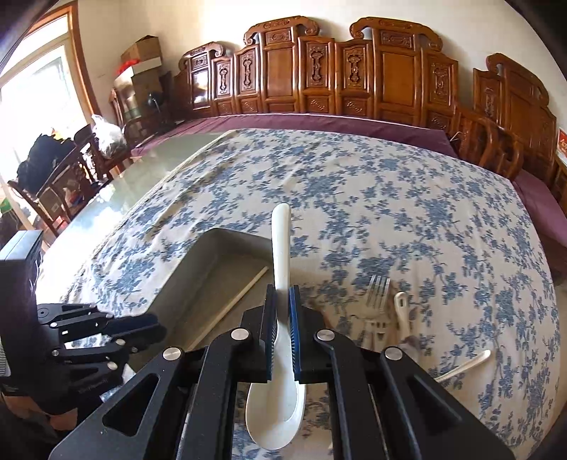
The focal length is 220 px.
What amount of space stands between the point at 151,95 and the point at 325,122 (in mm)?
1423

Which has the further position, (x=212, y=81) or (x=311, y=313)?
(x=212, y=81)

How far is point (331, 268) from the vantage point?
0.911 ft

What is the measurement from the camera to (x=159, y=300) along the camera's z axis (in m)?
0.218

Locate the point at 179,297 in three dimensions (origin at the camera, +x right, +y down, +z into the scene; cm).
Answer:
(-13.1, 7.5, 25.0)

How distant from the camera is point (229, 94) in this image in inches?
50.72

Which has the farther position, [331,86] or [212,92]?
[212,92]

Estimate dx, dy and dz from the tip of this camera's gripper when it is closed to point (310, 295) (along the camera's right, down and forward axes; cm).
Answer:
(3.3, 3.2, 12.7)

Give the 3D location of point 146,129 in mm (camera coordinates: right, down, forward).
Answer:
(-1106, -891, 1362)

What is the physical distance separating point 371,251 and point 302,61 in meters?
1.264

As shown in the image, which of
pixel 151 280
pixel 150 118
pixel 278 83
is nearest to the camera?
pixel 151 280

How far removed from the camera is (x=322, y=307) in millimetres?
243

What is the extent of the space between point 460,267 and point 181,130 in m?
1.673

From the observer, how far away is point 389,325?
0.698 ft

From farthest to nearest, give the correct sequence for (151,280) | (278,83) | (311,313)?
1. (278,83)
2. (151,280)
3. (311,313)

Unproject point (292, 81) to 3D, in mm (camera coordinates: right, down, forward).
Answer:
(60, -950, 1072)

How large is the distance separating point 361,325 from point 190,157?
0.630 m

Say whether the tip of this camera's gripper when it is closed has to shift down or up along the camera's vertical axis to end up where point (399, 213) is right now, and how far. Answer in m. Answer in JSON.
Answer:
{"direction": "up", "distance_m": 0.079}

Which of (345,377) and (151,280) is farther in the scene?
(151,280)

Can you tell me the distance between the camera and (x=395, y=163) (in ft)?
1.438

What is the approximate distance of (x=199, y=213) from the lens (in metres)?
0.397

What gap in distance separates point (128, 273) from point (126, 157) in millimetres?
1622

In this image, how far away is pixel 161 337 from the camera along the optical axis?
16.3 cm

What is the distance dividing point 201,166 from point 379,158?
1.511ft

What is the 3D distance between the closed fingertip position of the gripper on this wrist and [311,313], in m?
0.034

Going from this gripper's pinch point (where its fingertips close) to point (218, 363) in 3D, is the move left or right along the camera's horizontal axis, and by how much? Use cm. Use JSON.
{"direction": "left", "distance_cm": 2.2}

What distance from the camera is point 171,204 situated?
1.397ft
